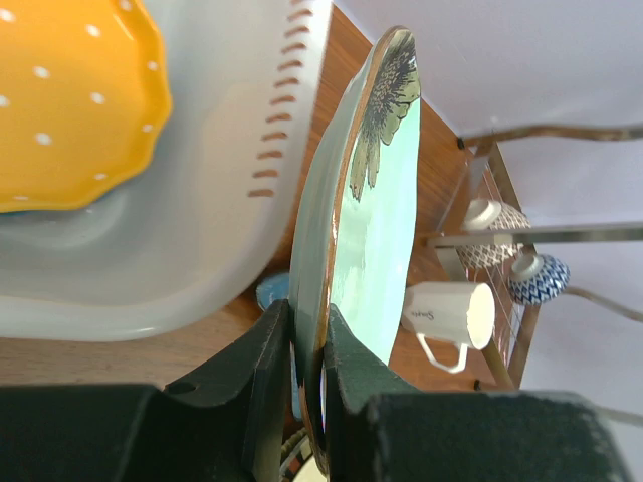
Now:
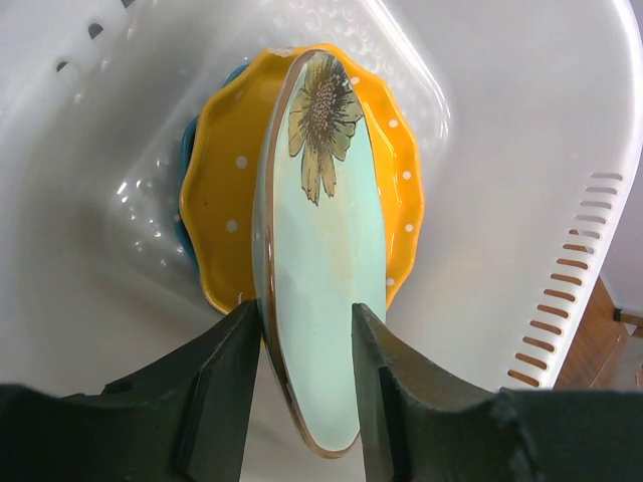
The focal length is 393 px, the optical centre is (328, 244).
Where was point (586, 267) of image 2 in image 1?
[307, 29]
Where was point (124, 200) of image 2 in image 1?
out of view
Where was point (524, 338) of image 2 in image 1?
[269, 120]
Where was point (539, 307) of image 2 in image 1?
[276, 86]
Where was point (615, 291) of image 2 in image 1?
[450, 120]
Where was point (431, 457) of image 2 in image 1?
on the gripper
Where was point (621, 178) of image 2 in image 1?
out of view
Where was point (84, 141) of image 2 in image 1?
out of view
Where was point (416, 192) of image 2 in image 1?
[143, 22]
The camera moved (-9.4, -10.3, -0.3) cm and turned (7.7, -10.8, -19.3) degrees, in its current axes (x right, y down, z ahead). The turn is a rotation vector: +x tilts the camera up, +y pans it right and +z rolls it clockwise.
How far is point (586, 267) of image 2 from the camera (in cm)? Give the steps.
In image 1: (307, 29)
Lens distortion: small
With the camera's turn undone = (307, 29) rotated by (-7.7, 10.8, 19.3) degrees = (441, 105)
Disparity in y = 105 − 267 = -162 px
Pixels from centre = 105 − 244 = -139 px
Depth = (focal length × move down − pixels from centre × move ahead) / disparity = (393 × (-10.3) − (-139) × (-0.3)) / (-162) = (-4047.9 − 41.7) / (-162) = -4089.6 / (-162) = 25.2 cm
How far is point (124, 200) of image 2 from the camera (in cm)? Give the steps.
In image 1: out of view, so can't triangulate
Depth by eye ≈ 22.6 cm
